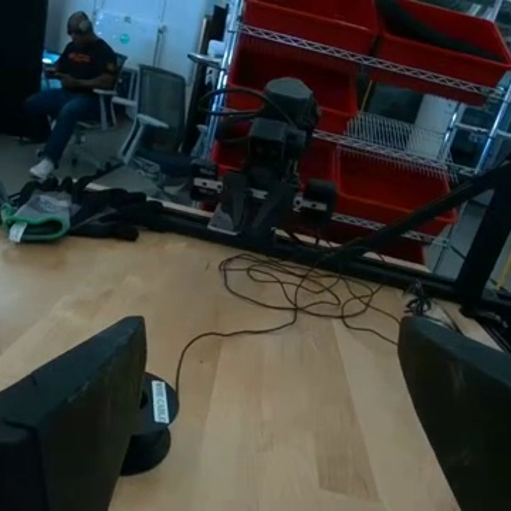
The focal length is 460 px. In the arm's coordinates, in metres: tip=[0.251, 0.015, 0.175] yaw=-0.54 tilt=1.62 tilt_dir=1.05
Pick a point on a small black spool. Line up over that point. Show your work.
Small black spool: at (149, 444)
Going straight down, the gripper lands: below the image
Gap right in the image ≈ -0.029 m
Gap up in the image ≈ 0.144 m
Image right, in the arm's axes = (cos(yaw), sin(yaw)) = (cos(-0.54), sin(-0.54)) = (0.858, -0.514)
Image up, in the arm's axes = (-sin(yaw), cos(yaw)) = (0.514, 0.858)
Move = gap right * image right + gap up * image up = -0.029 * (0.858, -0.514) + 0.144 * (0.514, 0.858) = (0.049, 0.138) m
Target = tip + move = (0.251, 0.015) + (0.049, 0.138) = (0.300, 0.153) m
Distance to move = sqrt(0.049^2 + 0.138^2) = 0.146 m
Already lined up (within 0.02 m)? 0.146 >= 0.02, so no
